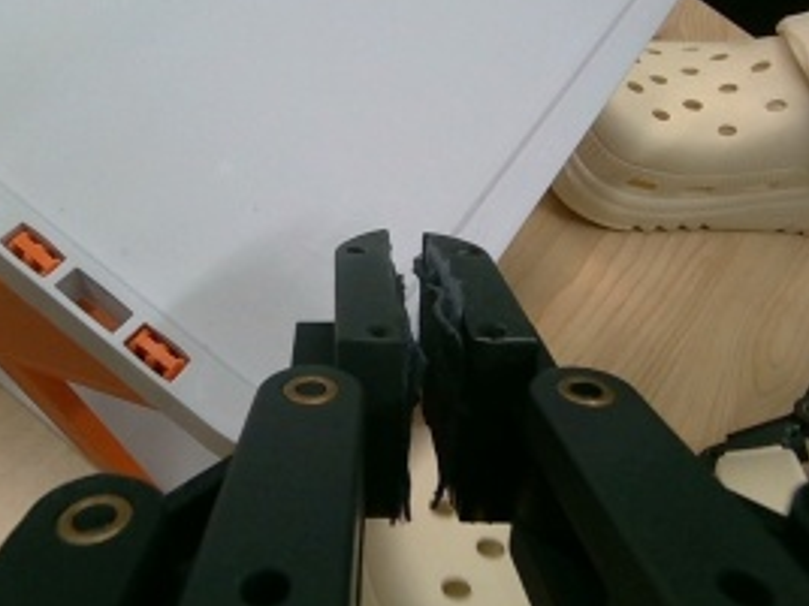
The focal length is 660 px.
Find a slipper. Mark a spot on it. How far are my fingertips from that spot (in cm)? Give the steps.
Where the fingertips would meet: pixel (399, 292), depth ≈ 11.2 cm
Slipper: pixel (753, 137), depth ≈ 32.5 cm
Forward = object depth - fingertip depth = 32.5 - 11.2 = 21.3 cm
Right of the fingertips ≈ 19.6 cm
Down from the fingertips ≈ -7.4 cm
Distance = √(forward² + right² + down²) = √(21.3² + 19.6² + (-7.4)²) = 29.9 cm
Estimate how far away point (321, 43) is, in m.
0.175
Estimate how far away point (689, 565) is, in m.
0.050
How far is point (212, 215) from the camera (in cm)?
14.5
